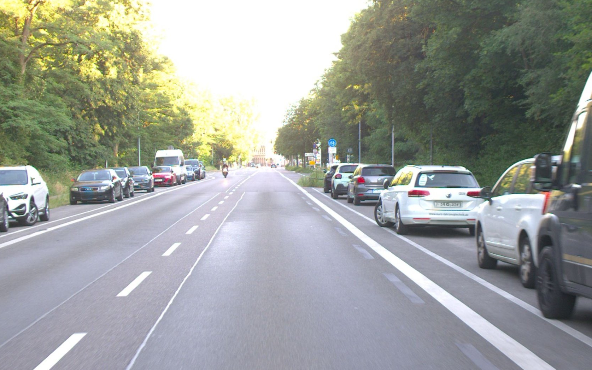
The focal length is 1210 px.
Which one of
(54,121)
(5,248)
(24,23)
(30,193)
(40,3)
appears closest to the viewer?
(5,248)

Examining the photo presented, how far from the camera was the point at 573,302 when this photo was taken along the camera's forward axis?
11.5 metres

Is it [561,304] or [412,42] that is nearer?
[561,304]

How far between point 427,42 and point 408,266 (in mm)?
38023

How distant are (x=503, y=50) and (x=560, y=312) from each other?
101 ft

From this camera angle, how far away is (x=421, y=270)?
1730 cm

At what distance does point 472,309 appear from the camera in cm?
1266

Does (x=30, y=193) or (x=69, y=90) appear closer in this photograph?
(x=30, y=193)

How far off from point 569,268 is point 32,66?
61.6 meters

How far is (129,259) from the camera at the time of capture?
19289 mm

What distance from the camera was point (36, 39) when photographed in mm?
69883

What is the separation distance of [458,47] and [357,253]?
26034 mm

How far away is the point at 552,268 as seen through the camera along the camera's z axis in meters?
11.9

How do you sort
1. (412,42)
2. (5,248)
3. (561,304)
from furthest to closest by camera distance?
1. (412,42)
2. (5,248)
3. (561,304)

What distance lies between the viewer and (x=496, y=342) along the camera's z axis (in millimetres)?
10437

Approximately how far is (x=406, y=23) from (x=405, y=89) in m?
3.10

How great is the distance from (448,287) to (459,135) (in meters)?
50.3

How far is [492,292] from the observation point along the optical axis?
569 inches

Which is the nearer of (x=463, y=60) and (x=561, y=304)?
(x=561, y=304)

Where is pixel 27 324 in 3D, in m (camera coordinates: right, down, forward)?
(-2.59, 1.34, 11.66)

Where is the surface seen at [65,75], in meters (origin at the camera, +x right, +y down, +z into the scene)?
(-13.83, -6.55, 72.35)

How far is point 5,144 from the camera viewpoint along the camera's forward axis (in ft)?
220

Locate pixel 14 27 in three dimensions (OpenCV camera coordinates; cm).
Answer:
(-1739, -968, 7451)
